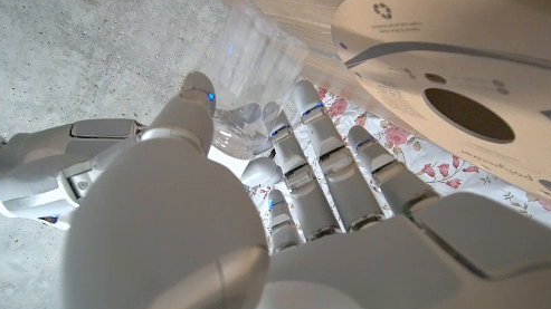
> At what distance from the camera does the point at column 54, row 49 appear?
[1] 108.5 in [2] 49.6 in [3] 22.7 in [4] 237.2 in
[3]
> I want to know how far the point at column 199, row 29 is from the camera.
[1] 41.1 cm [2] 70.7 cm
[2]
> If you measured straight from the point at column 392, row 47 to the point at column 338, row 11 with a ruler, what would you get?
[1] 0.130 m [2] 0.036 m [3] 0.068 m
[2]
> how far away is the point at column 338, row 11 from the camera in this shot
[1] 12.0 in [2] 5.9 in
[2]
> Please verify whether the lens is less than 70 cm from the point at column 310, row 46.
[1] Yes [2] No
[1]
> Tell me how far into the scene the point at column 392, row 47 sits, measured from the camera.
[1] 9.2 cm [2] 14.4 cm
[2]
